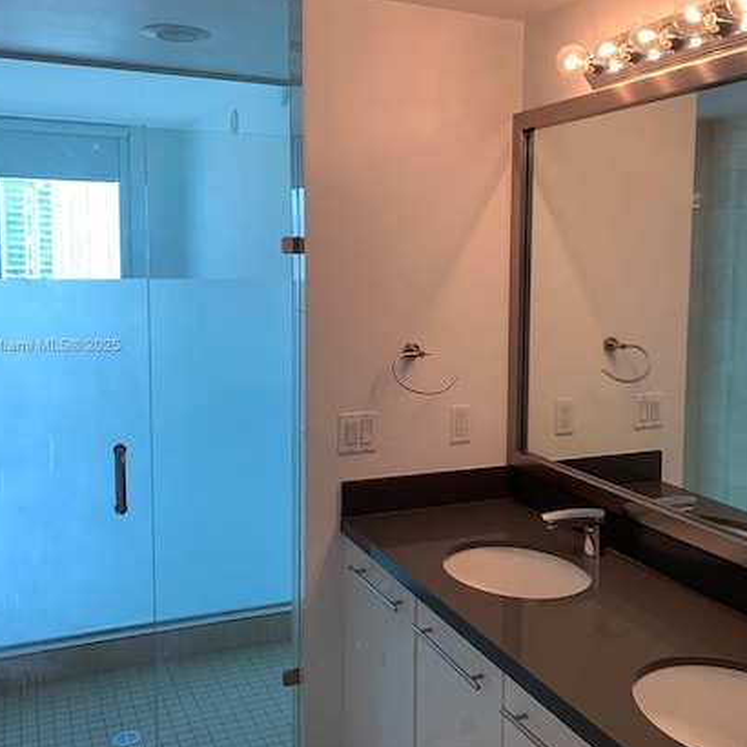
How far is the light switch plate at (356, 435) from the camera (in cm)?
251.4
